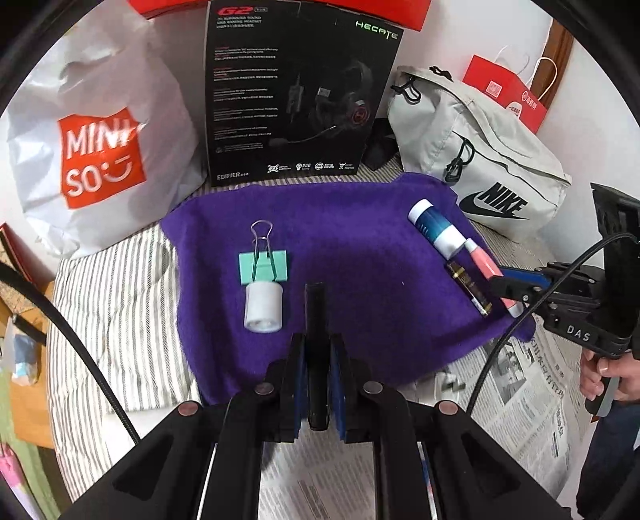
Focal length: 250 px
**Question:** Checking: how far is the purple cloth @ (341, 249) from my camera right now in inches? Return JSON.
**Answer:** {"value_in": 9.8}

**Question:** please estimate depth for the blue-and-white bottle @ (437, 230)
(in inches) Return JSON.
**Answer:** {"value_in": 10.2}

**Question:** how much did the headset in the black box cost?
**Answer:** can't tell from the photo

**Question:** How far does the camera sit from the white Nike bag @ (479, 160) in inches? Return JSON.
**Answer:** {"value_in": 10.0}

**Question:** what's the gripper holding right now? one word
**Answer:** nothing

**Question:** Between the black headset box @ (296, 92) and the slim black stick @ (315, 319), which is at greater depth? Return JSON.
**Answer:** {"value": "black headset box"}

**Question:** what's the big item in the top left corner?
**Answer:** a white plastic bag with an orange logo

